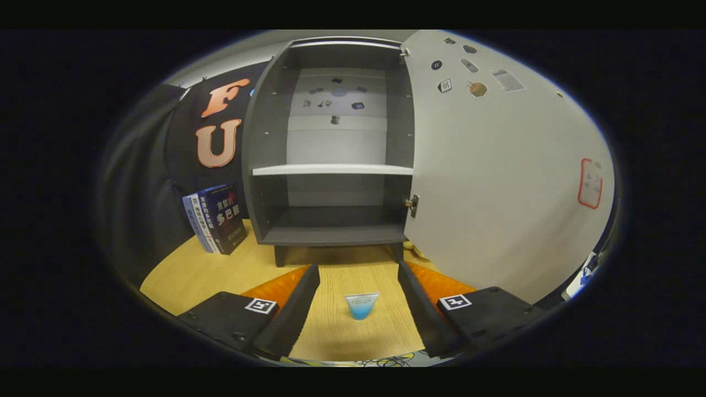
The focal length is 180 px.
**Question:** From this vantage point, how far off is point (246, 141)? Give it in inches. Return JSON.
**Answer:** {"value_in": 11.9}

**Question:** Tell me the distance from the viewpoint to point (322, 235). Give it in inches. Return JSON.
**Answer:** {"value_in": 17.6}

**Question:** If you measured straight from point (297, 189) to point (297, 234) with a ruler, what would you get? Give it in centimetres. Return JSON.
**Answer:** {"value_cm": 28.3}

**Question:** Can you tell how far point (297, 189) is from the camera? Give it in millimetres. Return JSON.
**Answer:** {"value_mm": 662}

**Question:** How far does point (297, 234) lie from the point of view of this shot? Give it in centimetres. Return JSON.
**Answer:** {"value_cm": 43.8}

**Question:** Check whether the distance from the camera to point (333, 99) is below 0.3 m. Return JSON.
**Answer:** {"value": false}

